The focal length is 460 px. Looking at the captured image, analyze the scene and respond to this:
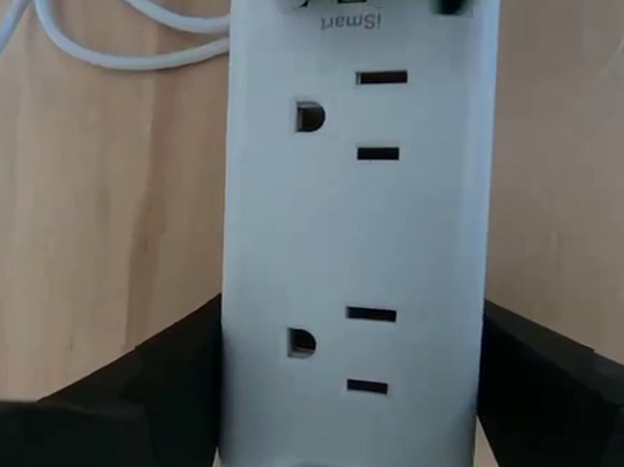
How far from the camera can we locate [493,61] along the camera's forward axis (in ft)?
0.242

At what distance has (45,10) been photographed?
0.448 ft

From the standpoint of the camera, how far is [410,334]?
0.074 m

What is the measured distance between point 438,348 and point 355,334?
1.3 cm

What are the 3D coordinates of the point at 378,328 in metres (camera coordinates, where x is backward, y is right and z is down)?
(-0.075, 0.011, 0.016)

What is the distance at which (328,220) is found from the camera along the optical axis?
0.252 ft

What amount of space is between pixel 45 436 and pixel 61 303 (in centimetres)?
11.6

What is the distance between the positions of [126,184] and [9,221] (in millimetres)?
45

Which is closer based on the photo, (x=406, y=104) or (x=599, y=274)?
(x=406, y=104)

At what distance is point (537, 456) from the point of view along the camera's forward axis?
0.227ft

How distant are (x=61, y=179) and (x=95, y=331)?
0.158 ft

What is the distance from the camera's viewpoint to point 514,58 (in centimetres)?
11.0

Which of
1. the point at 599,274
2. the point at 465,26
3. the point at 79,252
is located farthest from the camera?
the point at 79,252

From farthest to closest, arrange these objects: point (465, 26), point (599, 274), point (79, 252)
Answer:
point (79, 252) > point (599, 274) > point (465, 26)

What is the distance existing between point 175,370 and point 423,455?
4.2 centimetres

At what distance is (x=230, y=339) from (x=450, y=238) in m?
0.042

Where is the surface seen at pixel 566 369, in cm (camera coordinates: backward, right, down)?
(-6.8, 3.8, 2.0)

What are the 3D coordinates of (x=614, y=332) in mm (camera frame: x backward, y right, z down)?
(-106, 70, 23)

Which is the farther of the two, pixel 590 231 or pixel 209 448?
pixel 590 231

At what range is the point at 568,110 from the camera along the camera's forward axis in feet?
0.352

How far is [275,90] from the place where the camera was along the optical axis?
0.078m

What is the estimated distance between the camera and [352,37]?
0.075 metres
